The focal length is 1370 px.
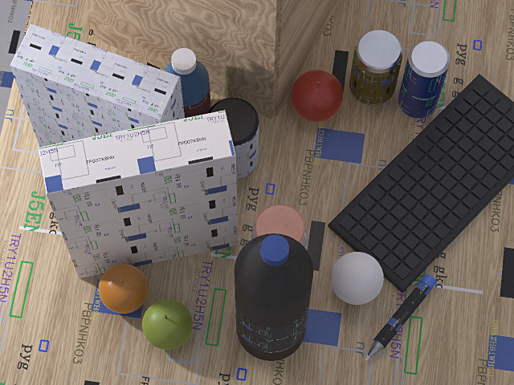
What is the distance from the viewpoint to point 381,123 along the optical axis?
1.836 metres

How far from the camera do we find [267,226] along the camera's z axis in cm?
167.5

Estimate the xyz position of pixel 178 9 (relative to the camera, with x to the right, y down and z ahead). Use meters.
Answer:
(-0.096, -0.225, 1.674)

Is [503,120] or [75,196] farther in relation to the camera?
[503,120]

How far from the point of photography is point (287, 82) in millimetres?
1798

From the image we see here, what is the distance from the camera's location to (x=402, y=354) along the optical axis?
5.646ft

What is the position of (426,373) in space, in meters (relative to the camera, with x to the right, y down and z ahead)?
(0.212, 0.227, 1.713)

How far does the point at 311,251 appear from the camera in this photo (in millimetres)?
1770

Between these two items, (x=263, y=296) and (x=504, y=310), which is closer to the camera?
(x=263, y=296)

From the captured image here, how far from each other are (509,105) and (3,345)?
734 millimetres

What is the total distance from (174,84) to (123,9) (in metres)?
0.251

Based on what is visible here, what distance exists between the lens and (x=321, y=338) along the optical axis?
1728 mm

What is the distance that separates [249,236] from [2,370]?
14.04 inches

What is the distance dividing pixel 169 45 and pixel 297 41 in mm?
172

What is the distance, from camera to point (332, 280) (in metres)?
1.713

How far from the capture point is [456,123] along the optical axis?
182.1cm

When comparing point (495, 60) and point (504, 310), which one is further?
point (495, 60)
